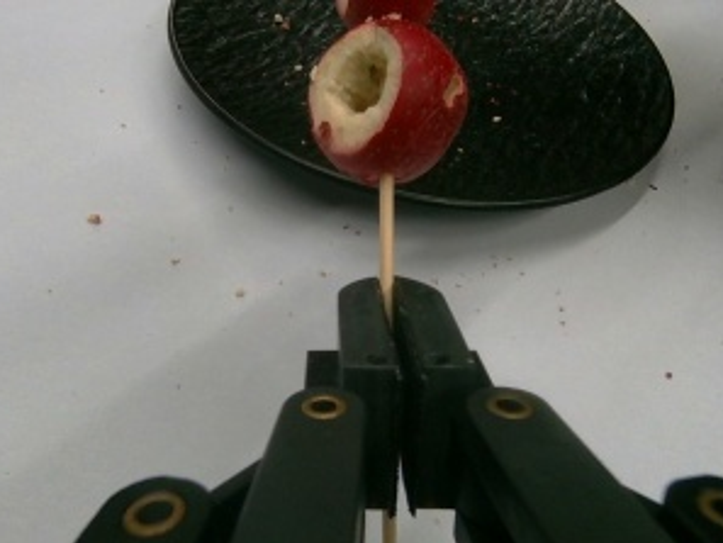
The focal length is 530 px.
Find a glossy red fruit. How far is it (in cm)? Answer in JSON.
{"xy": [385, 79], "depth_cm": 8.9}
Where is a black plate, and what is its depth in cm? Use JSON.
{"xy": [565, 127], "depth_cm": 20.7}
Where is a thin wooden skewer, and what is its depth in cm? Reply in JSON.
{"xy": [385, 186], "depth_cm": 9.9}
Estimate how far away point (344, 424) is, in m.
0.068
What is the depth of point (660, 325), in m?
0.173
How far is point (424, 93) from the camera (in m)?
0.087
